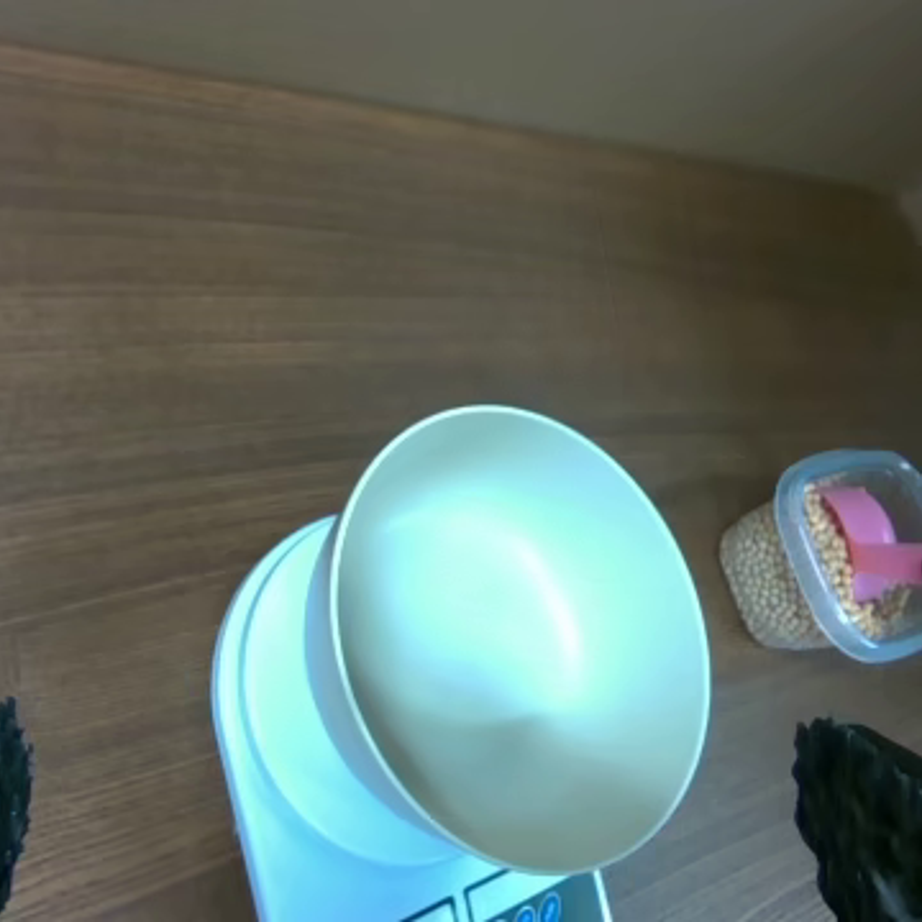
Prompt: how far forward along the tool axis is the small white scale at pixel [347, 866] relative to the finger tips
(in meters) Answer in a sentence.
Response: The axial distance from the jaws to the small white scale at pixel [347, 866] is 0.140 m.

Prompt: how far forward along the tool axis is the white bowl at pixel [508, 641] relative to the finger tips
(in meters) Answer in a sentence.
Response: The axial distance from the jaws to the white bowl at pixel [508, 641] is 0.219 m.

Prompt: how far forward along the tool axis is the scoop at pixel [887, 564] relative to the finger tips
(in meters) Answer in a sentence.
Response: The axial distance from the jaws to the scoop at pixel [887, 564] is 0.301 m.

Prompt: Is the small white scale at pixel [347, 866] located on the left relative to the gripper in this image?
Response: yes

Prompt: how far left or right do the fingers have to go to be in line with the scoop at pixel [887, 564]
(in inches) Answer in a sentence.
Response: The sideways correction needed to align the end effector with the scoop at pixel [887, 564] is 9.6 in right.

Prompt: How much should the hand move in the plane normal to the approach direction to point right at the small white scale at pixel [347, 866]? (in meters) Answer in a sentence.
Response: To center the small white scale at pixel [347, 866] on the tool axis, the gripper moves 0.031 m left and 0.198 m down.

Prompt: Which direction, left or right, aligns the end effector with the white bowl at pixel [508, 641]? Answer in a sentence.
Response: In this image, the white bowl at pixel [508, 641] sits on the gripper's right.

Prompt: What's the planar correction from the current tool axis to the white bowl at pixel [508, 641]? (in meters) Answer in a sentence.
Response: The in-plane displacement from the gripper axis to the white bowl at pixel [508, 641] amounts to 0.034 m right and 0.156 m down.

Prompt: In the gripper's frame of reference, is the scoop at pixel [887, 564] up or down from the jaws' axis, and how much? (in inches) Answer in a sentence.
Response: The gripper's vertical error to the scoop at pixel [887, 564], expressed in its own frame, is 6.7 in down.

